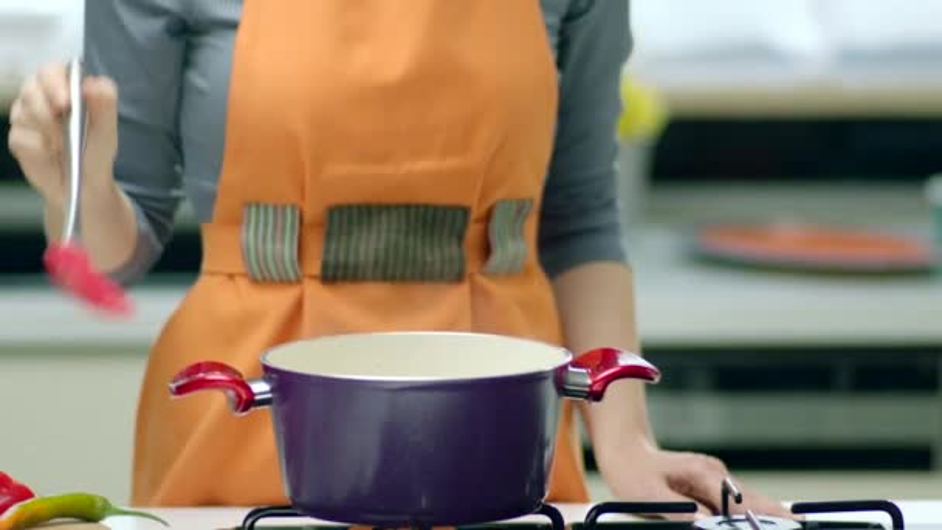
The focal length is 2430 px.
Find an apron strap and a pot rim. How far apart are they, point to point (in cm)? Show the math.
Apron strap: pixel (369, 242), depth ≈ 255.9 cm
Pot rim: pixel (420, 380), depth ≈ 187.4 cm
Gap in the image plane ≈ 13.1 cm
Depth gap = 255.9 - 187.4 = 68.5 cm
Straight-line distance = √(gap in the image plane² + depth gap²) = √(13.1² + 68.5²) = 69.7 cm
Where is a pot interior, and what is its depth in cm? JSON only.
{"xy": [415, 357], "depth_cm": 210.0}
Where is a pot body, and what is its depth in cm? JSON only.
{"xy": [414, 447], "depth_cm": 189.0}
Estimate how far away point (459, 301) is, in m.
2.597
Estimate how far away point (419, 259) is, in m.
2.575
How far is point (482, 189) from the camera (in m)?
2.607
